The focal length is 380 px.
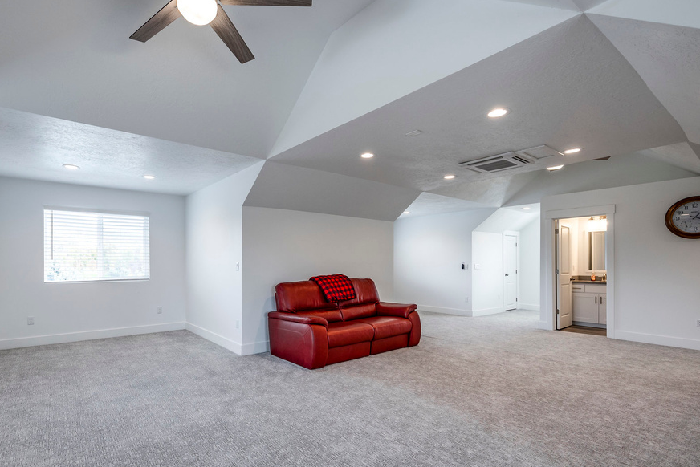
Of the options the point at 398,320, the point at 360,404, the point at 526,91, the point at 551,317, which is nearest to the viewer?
the point at 526,91

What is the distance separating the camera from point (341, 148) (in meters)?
3.99

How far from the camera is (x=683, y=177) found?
5707 millimetres

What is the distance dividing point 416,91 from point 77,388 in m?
4.10

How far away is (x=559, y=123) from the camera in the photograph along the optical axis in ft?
10.8

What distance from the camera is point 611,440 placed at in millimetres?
2733

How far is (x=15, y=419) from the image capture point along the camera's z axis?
2862 mm

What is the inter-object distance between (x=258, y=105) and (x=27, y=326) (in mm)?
4762

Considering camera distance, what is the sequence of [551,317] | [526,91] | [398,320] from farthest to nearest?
[551,317] → [398,320] → [526,91]

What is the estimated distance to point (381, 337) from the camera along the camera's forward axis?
4981 millimetres

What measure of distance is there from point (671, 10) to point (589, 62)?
53 centimetres

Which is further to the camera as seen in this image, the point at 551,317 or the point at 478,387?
the point at 551,317

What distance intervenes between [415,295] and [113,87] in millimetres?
7768

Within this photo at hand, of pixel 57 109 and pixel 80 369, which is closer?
pixel 57 109

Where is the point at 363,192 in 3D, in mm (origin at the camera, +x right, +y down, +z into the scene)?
(188, -614, 5827)

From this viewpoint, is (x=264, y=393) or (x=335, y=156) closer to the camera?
(x=264, y=393)

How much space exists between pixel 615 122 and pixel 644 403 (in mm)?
2431

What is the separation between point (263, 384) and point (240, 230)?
6.81 ft

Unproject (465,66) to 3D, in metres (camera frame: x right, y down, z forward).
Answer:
(0.69, -1.01, 2.35)

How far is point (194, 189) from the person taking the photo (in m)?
6.11

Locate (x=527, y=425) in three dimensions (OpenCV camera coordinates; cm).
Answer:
(133, 146, 294)

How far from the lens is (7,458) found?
2.29m

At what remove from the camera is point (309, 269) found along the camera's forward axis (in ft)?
18.8
